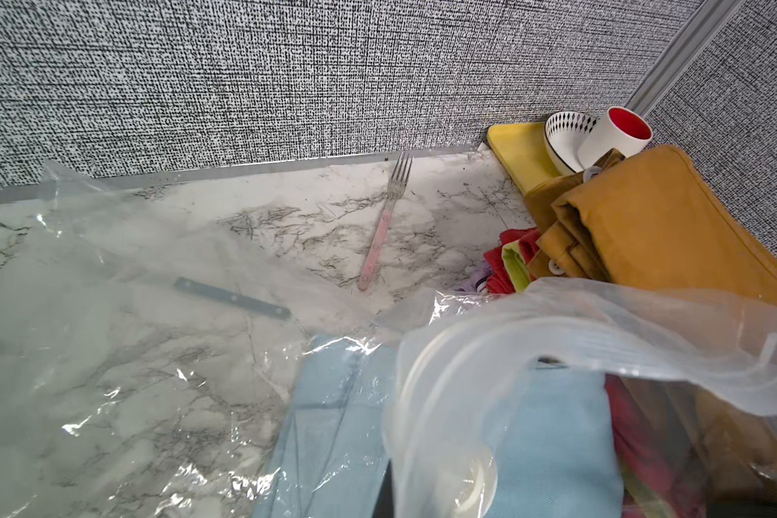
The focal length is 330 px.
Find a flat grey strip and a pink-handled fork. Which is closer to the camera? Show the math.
Flat grey strip: at (230, 297), depth: about 33.1 cm
Pink-handled fork: at (385, 227), depth: about 42.2 cm
Comparison: 33.1 < 42.2
Closer: flat grey strip
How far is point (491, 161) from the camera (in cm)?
54.8
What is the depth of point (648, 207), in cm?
26.4
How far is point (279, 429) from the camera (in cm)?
28.6
